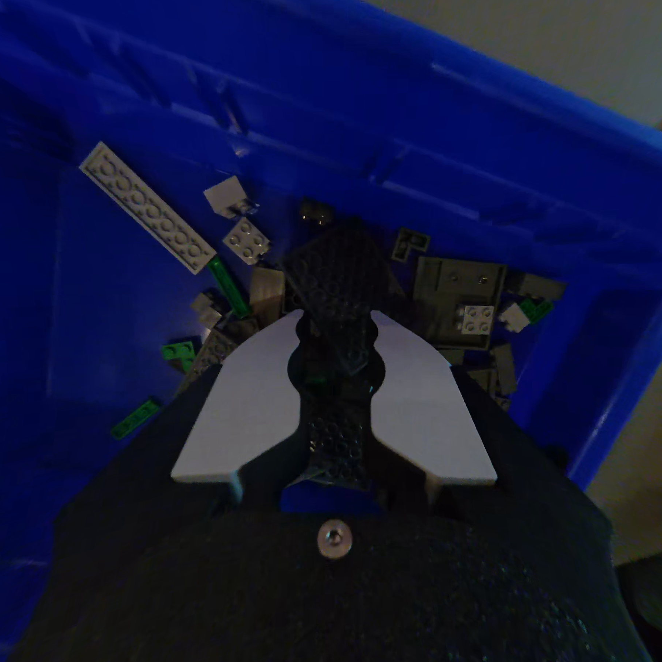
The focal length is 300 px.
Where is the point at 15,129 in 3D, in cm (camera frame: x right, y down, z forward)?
(-12.2, -7.8, 12.0)

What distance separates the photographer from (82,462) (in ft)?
0.581

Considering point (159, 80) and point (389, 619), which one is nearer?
point (389, 619)

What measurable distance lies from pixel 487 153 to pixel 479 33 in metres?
0.120

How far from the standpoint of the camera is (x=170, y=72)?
0.249 ft

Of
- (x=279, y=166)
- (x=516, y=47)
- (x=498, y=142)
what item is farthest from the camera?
(x=516, y=47)

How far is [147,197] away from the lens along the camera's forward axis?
5.61 inches

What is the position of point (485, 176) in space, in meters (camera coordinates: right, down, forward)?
(0.042, -0.042, 0.080)

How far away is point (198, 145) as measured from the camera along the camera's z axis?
119 millimetres

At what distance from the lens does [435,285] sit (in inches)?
6.22

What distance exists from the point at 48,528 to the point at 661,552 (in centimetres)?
42.4

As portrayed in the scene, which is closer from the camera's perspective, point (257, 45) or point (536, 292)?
point (257, 45)

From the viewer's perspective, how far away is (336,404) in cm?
15.3

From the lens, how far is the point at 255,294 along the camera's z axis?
15.4 centimetres

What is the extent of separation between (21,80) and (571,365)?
261 mm

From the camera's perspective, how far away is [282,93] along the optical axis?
7.0cm

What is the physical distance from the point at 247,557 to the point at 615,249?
14.0 centimetres

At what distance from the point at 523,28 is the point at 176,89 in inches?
6.33

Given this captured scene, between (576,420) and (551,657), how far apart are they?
0.143 meters

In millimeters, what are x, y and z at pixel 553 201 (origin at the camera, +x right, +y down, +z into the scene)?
(64, -37, 83)

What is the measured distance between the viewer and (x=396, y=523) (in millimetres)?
50

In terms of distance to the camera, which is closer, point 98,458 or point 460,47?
point 460,47

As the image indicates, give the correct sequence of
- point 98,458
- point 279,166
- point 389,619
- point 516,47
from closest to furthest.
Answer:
point 389,619 < point 279,166 < point 516,47 < point 98,458
